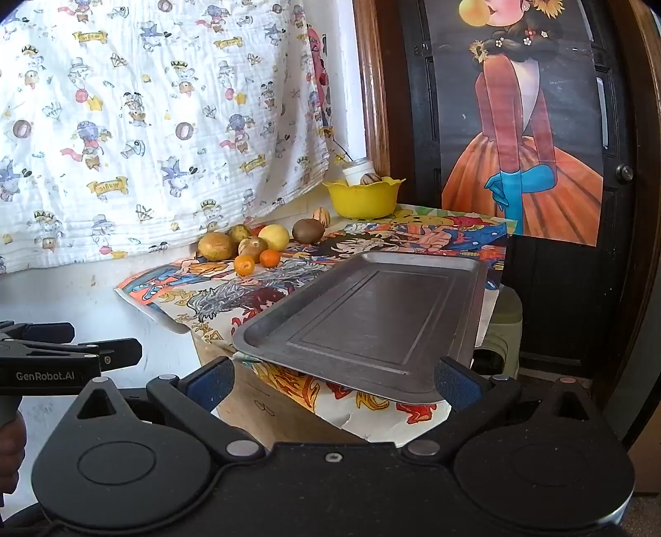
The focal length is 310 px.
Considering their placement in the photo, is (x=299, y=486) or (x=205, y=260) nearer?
(x=299, y=486)

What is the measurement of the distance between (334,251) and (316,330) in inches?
10.69

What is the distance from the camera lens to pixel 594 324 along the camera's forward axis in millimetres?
844

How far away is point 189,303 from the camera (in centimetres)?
33.5

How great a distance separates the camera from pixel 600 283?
31.13 inches

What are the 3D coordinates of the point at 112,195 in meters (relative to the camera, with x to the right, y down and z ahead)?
(-0.350, -0.141, 0.380)

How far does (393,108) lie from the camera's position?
847 mm

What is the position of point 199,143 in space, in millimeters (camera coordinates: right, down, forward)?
(-243, -256, 481)

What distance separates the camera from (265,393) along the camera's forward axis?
0.482m

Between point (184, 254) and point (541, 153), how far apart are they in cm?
105.3

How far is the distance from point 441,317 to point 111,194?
1.631ft

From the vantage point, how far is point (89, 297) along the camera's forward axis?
0.398 metres

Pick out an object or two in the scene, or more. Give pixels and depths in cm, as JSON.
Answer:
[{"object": "tray", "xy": [372, 318], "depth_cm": 31.1}]

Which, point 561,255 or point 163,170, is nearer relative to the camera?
point 163,170

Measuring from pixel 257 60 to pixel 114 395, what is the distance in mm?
698

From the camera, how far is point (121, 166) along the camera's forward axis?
15.09 inches

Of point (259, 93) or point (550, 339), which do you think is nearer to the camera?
point (259, 93)

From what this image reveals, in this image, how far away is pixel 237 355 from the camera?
9.67 inches
